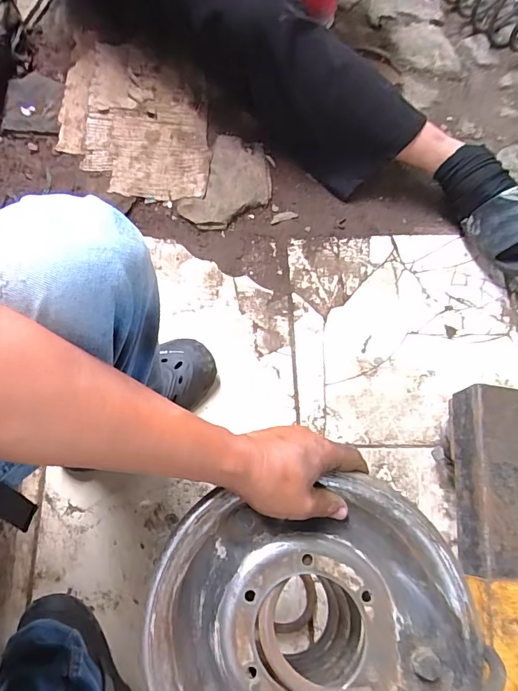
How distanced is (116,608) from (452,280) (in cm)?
77.6

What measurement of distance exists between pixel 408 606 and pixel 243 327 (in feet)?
1.622

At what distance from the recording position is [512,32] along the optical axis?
39.66 inches

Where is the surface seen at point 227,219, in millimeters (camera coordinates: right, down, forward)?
(-65, -237, 836)

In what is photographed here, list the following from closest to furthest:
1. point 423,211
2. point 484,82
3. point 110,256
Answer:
point 110,256
point 423,211
point 484,82

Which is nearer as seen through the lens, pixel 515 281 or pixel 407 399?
pixel 407 399

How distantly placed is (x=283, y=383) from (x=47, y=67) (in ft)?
2.719

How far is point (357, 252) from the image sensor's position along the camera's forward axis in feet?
2.769

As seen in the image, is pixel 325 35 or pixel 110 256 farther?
pixel 325 35

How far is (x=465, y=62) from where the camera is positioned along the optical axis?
1005mm

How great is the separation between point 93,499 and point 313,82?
2.495 ft

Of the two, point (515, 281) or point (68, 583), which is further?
point (515, 281)

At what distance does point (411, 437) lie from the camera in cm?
72.5

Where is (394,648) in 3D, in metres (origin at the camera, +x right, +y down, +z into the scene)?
(0.109, 0.249, 0.361)

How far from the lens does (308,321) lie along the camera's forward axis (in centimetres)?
78.7

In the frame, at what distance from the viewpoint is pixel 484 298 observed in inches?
32.70

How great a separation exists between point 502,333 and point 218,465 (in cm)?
66.9

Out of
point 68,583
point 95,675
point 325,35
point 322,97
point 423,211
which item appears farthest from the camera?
point 423,211

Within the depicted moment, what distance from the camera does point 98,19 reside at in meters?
0.920

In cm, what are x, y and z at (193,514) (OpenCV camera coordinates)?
(-5.7, 14.4, 36.0)

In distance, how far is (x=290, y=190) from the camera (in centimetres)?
88.0

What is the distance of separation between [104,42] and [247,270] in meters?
0.608

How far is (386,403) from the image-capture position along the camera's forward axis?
74.4 centimetres
